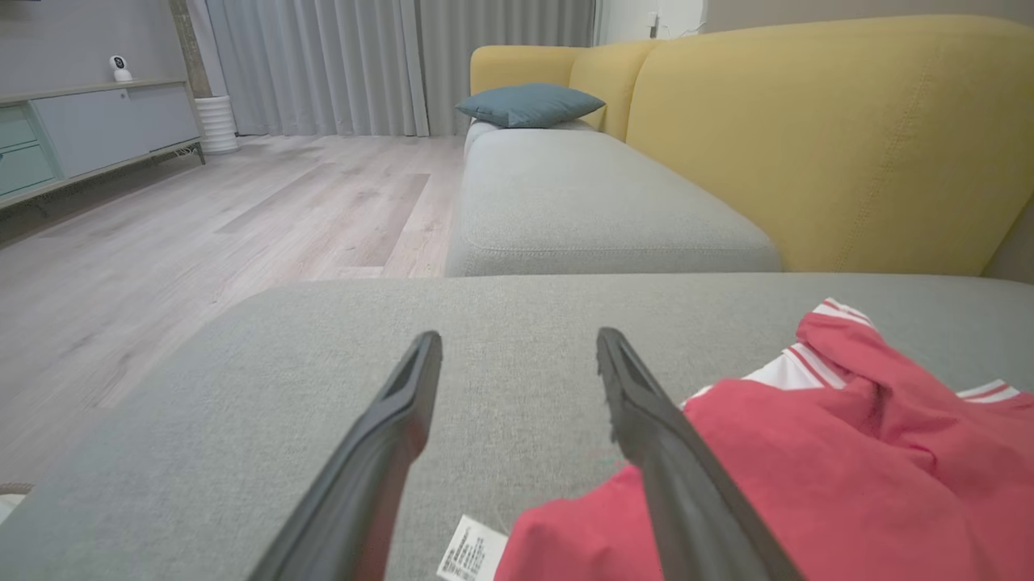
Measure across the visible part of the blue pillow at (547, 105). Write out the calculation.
True size ≈ 67.2 cm
Edges: (456, 105), (604, 105)
Apparent size = 604 − 456 = 148 px
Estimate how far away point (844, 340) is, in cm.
27.0
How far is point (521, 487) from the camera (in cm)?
22.1
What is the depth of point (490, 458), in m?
0.236
